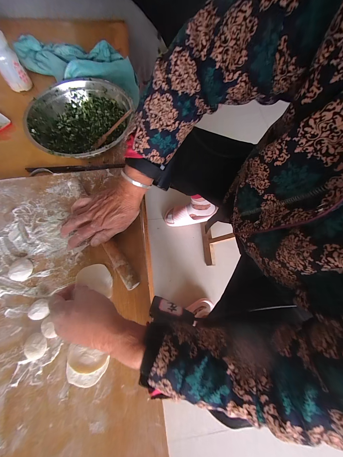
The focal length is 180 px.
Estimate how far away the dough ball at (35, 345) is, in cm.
28.9
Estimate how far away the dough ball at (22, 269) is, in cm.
33.0
